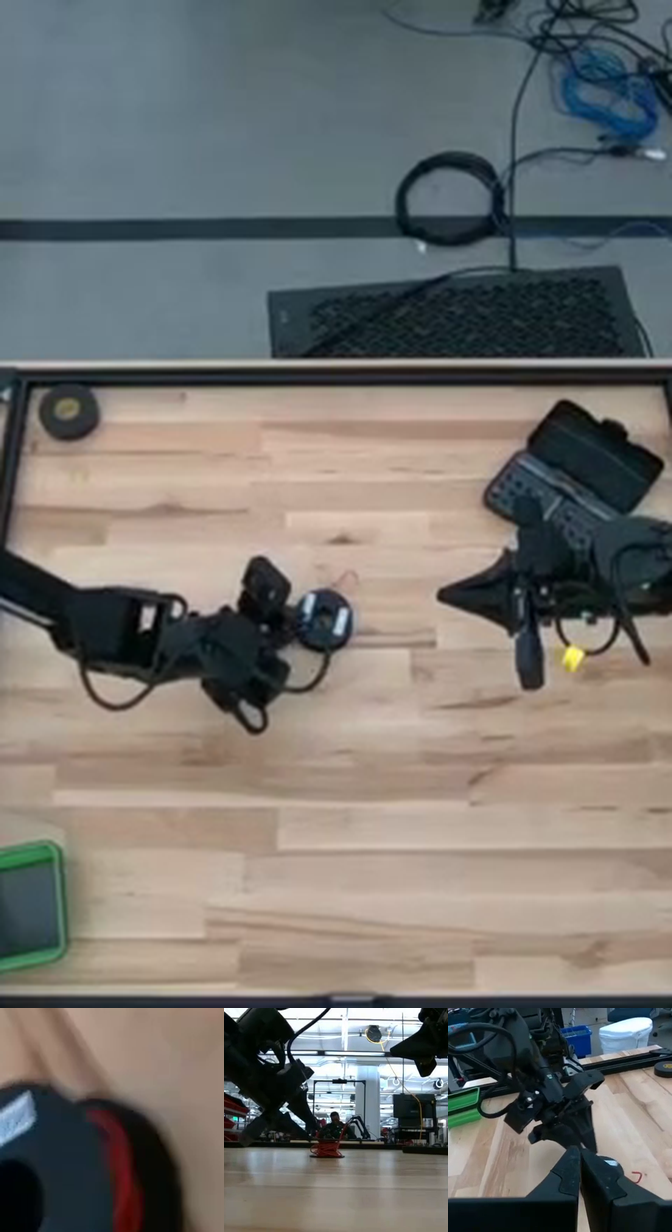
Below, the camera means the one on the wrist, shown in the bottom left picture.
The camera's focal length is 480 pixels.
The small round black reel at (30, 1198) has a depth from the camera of 14 centimeters.
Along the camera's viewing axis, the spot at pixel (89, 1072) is 16 centimeters out.
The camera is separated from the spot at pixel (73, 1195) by 12 centimeters.
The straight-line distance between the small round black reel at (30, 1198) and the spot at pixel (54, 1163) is 2 centimeters.
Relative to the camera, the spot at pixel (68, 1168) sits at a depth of 12 centimeters.
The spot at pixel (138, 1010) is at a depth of 15 centimeters.
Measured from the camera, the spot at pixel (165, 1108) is 14 centimeters away.
